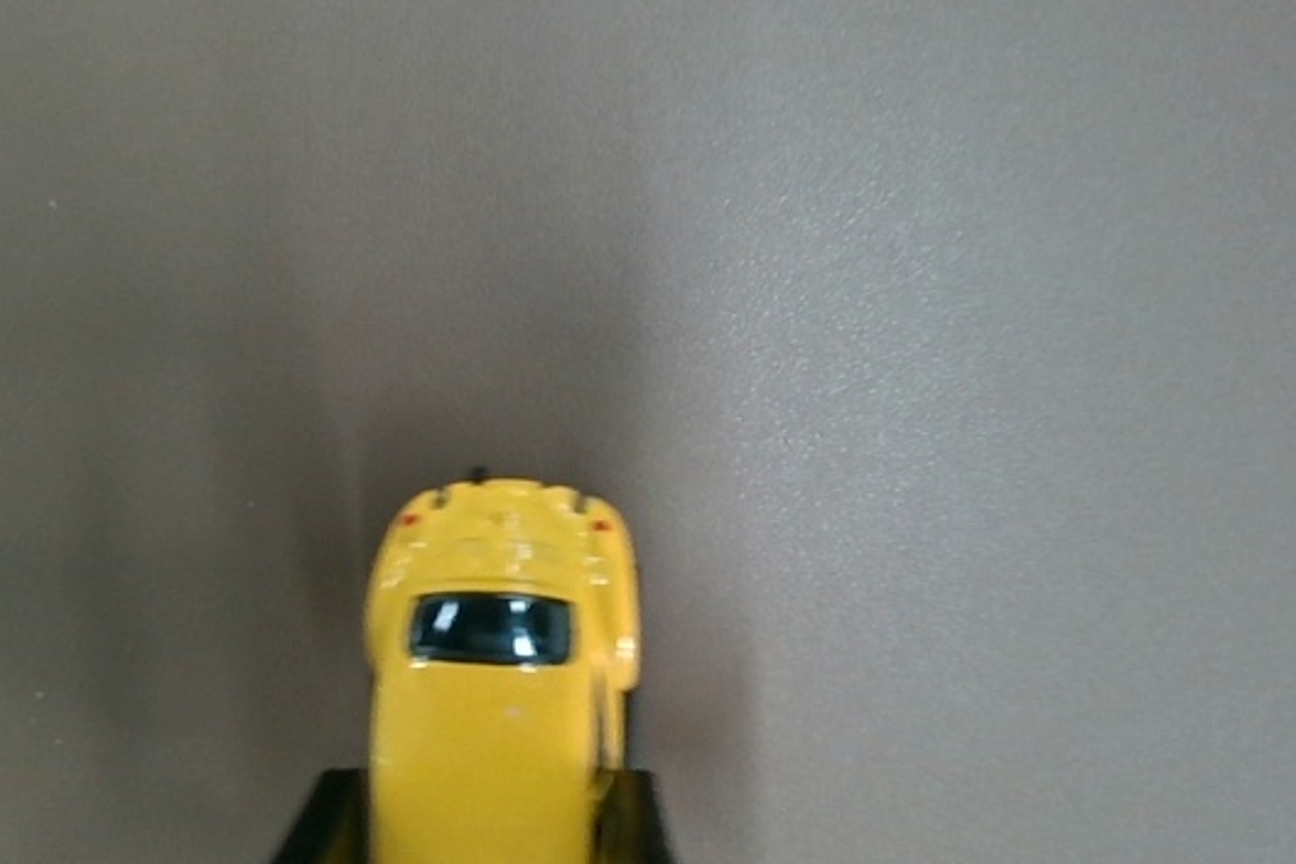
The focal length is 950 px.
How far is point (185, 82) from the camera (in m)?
0.171
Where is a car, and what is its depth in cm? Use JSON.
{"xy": [504, 580], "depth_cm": 14.9}
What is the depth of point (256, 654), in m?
0.180
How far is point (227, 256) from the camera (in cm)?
17.4
